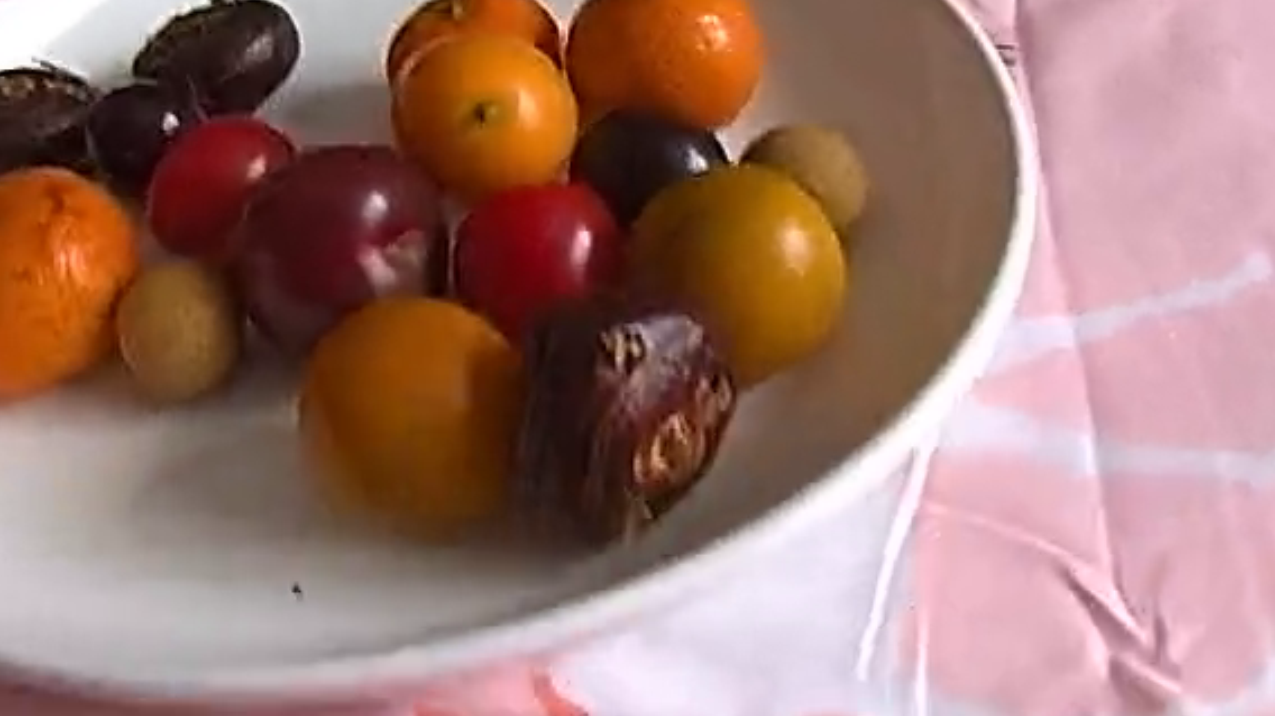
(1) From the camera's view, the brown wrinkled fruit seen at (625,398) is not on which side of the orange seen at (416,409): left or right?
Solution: left
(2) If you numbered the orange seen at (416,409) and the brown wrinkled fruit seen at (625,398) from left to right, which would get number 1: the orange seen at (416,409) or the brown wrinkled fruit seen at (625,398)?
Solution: the orange
